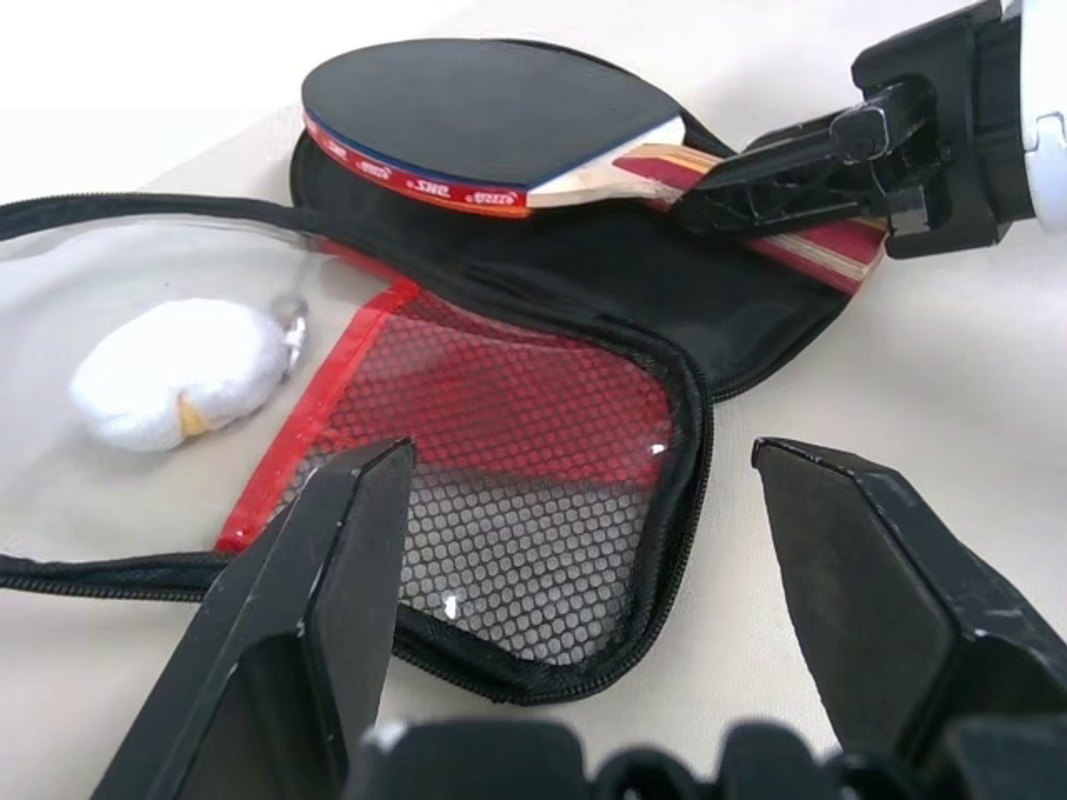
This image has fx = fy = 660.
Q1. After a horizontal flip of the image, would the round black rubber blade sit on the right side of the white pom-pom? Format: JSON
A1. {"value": "no"}

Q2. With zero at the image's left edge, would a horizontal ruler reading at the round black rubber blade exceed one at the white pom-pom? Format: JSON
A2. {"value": "yes"}

